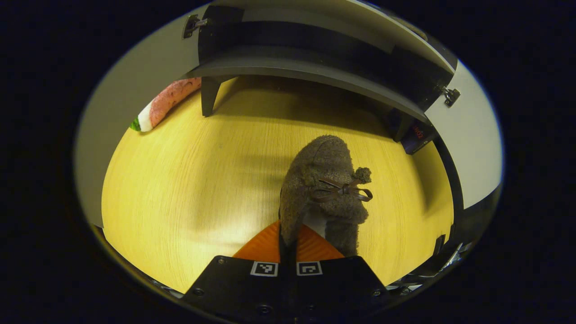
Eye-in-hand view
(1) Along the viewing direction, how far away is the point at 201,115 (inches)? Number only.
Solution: 9.2
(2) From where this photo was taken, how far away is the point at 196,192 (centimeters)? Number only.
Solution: 17.0
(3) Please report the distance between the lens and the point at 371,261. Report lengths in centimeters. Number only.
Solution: 15.4
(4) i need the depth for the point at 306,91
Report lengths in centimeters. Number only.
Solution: 32.7
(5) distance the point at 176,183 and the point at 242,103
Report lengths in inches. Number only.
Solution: 8.5
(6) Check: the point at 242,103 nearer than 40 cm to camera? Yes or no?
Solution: Yes
